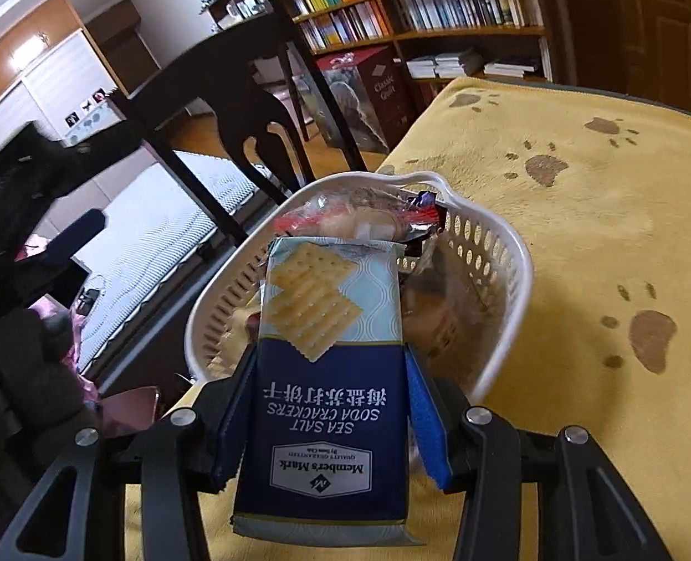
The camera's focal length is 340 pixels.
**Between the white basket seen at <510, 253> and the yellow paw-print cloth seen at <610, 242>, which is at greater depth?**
the yellow paw-print cloth

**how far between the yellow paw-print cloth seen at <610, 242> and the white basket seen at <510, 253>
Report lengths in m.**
0.119 metres

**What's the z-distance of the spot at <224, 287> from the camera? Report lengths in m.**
0.207 metres

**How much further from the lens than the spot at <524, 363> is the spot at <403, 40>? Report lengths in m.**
1.248 metres

